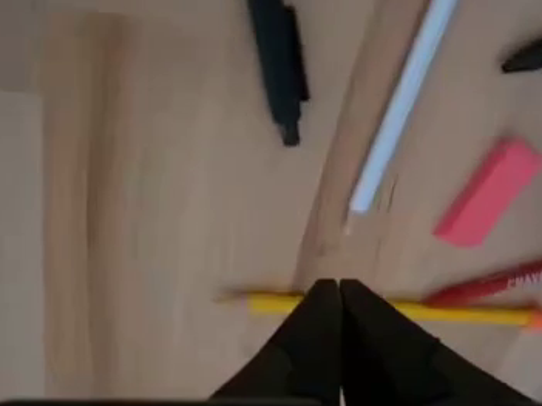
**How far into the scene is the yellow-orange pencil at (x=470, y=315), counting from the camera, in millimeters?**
231 millimeters

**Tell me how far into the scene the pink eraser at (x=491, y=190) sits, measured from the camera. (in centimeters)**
19.9 centimeters

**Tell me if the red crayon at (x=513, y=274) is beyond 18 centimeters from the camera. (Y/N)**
Y

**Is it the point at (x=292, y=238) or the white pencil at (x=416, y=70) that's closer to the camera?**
The white pencil at (x=416, y=70)

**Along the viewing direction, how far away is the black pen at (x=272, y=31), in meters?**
0.148 meters

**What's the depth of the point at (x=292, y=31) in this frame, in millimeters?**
152 millimeters

